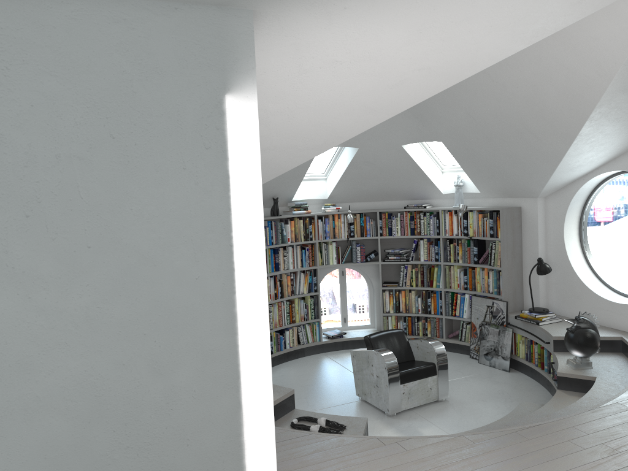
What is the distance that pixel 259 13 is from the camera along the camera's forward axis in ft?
8.68

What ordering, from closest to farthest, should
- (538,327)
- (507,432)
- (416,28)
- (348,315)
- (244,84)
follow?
(244,84) → (416,28) → (507,432) → (538,327) → (348,315)

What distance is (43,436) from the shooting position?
2.31 metres

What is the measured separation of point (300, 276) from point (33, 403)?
5.59 metres

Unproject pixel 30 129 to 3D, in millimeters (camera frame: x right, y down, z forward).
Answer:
(-1173, -371, 2252)

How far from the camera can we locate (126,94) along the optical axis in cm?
240

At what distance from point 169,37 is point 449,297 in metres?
6.19

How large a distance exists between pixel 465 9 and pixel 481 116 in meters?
2.82

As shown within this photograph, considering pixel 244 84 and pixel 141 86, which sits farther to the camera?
pixel 244 84

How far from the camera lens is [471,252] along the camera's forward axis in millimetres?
7448

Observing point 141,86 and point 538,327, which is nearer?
point 141,86

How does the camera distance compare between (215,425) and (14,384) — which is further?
(215,425)

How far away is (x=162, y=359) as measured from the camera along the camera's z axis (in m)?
2.50

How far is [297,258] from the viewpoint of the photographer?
780 centimetres

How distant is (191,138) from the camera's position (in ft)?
8.25

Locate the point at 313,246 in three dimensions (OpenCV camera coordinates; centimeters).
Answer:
(0, 39, 794)

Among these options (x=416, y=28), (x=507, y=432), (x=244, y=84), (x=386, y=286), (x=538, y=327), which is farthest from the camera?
(x=386, y=286)

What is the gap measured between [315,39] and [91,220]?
4.89 ft

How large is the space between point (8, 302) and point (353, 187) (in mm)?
6044

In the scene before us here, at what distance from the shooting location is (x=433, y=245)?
7819 millimetres

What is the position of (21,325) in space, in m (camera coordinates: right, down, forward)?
(-1.22, 0.44, 2.27)

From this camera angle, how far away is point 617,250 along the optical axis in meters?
23.6

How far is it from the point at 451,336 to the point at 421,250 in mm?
1292
